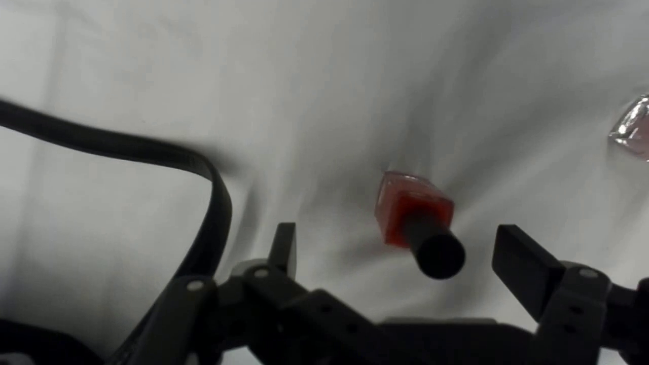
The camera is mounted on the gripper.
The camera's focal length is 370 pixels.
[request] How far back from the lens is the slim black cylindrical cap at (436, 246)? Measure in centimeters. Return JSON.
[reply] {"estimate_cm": 13.1}
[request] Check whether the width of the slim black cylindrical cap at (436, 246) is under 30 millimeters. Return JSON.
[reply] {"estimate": true}
